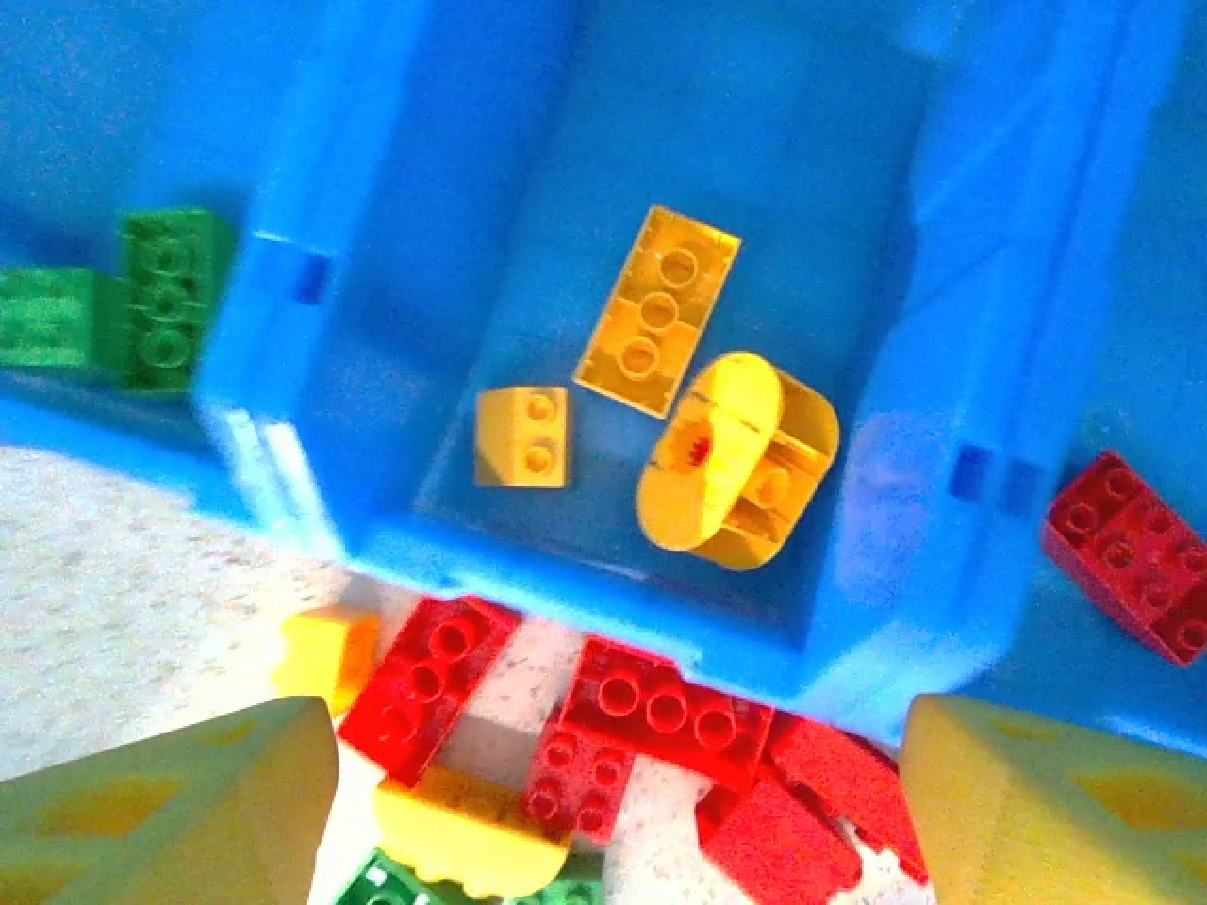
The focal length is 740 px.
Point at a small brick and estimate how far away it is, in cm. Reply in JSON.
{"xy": [521, 434], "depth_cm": 23.1}
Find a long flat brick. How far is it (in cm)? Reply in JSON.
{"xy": [657, 308], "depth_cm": 24.1}
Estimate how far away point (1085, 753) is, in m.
0.073
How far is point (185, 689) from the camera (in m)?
0.266
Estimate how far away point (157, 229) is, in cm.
25.5
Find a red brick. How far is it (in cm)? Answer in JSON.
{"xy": [1132, 555], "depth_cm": 22.6}
